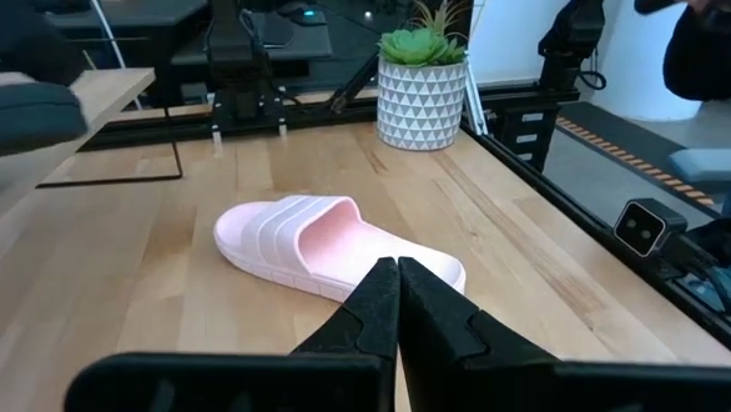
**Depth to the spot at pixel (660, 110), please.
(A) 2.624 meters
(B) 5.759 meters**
A

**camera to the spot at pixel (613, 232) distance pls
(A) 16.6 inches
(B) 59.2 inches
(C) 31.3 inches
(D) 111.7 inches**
A

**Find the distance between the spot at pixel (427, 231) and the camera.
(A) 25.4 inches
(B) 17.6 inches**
B

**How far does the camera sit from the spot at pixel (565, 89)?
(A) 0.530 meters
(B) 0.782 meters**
B

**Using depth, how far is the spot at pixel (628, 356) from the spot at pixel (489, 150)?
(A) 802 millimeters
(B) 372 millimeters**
B

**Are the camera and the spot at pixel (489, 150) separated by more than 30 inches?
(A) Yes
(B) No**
B

